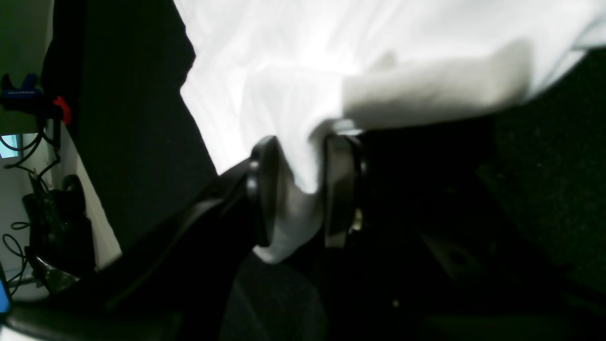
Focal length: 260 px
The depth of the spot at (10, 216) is 428 millimeters.
